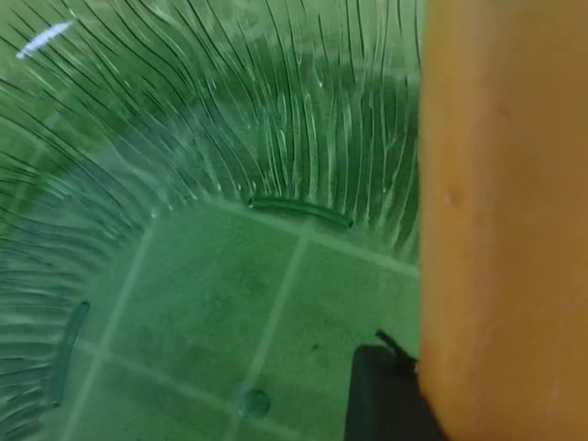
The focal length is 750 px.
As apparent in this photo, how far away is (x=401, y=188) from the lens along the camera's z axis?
0.664 ft

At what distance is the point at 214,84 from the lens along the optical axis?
0.689 ft

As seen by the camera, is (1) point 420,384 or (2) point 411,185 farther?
(2) point 411,185

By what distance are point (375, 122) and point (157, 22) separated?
64 mm

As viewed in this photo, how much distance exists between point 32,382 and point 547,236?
16.1 centimetres

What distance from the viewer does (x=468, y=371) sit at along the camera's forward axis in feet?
0.29

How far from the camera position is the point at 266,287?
0.665 ft

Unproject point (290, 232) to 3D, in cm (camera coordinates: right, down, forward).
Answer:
(-0.1, 0.3, 20.6)

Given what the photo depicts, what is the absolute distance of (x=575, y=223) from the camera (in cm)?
7.8

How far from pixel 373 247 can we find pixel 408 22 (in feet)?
0.19

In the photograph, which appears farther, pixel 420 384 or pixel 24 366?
pixel 24 366

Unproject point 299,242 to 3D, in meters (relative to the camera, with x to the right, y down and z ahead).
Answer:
(0.001, 0.006, 0.205)

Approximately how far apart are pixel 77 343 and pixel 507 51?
15.7cm

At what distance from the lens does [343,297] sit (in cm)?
20.1

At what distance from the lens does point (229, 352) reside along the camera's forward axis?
0.20 meters

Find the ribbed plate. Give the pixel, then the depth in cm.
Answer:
(2,237), 20.5 cm

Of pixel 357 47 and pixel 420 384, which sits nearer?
pixel 420 384

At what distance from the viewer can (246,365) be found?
0.649ft

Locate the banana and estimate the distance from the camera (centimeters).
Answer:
(570,195), 7.7 centimeters
